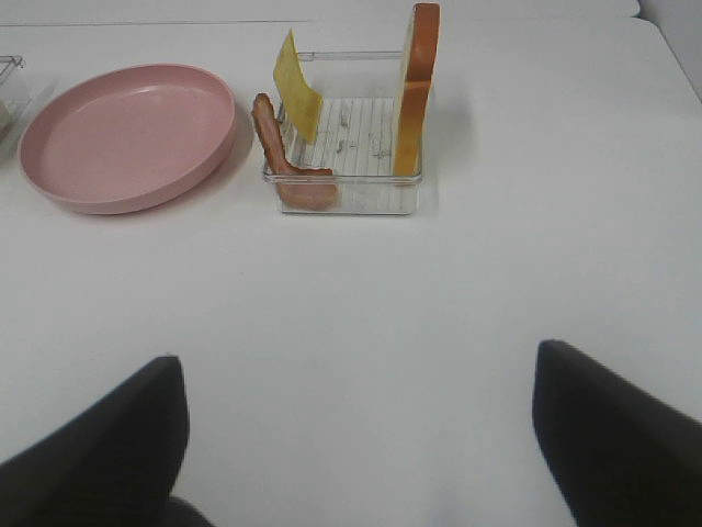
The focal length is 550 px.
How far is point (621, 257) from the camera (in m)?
0.43
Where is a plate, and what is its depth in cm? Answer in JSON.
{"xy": [137, 134], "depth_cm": 56.2}
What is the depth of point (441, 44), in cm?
65.1
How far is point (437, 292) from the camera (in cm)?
42.2
